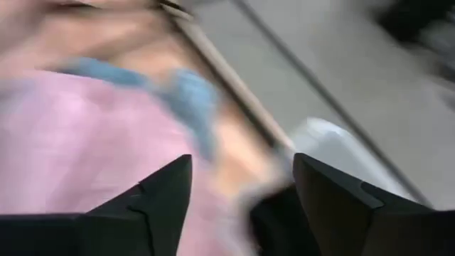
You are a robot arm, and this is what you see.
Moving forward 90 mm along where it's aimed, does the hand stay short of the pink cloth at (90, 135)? Yes
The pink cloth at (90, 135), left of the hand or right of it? Left
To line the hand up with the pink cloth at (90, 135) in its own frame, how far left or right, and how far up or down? 160 mm left; 42 mm down
